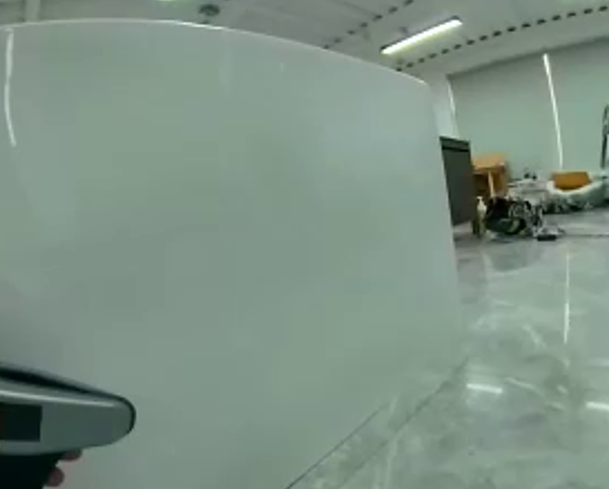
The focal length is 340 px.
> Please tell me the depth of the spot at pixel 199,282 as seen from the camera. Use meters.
0.344 m
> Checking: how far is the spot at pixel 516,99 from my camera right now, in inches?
188.3 in
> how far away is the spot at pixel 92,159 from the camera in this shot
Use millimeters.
285 mm
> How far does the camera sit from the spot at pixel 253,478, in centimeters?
34.1 cm
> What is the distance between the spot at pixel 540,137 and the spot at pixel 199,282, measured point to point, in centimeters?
591.0 cm
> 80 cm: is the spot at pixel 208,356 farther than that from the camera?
no
